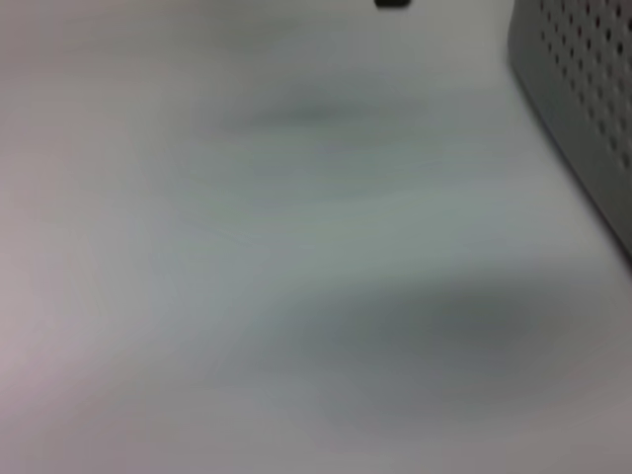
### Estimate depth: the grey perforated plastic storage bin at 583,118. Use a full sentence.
The camera sees the grey perforated plastic storage bin at 583,118 at a depth of 0.265 m.

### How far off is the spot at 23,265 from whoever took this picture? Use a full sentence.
The camera sees the spot at 23,265 at a depth of 0.249 m.

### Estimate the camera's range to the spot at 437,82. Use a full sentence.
Along the camera's viewing axis, the spot at 437,82 is 0.336 m out.

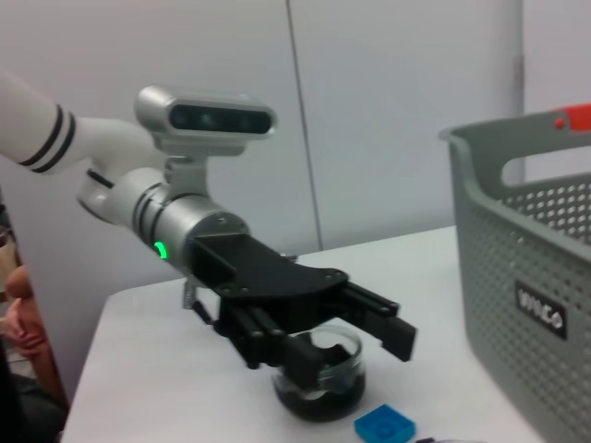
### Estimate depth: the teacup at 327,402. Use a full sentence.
The camera sees the teacup at 327,402 at a depth of 0.423 m.

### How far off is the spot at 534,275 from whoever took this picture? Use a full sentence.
The camera sees the spot at 534,275 at a depth of 0.346 m.

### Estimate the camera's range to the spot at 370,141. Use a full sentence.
Along the camera's viewing axis, the spot at 370,141 is 0.770 m out.

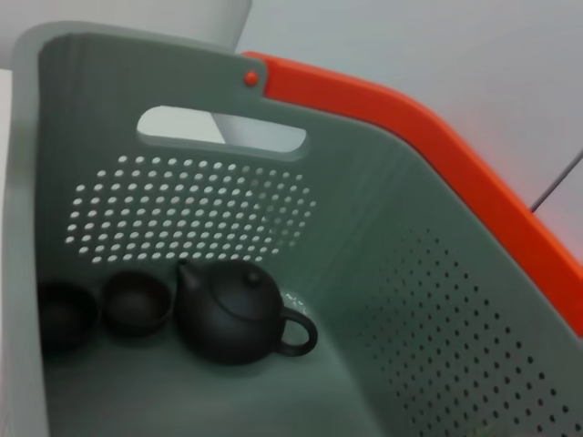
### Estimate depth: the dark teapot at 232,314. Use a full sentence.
The camera sees the dark teapot at 232,314 at a depth of 0.366 m.

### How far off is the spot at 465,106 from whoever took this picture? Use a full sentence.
The camera sees the spot at 465,106 at a depth of 0.369 m.

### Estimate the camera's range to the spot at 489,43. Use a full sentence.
Along the camera's viewing axis, the spot at 489,43 is 0.357 m out.

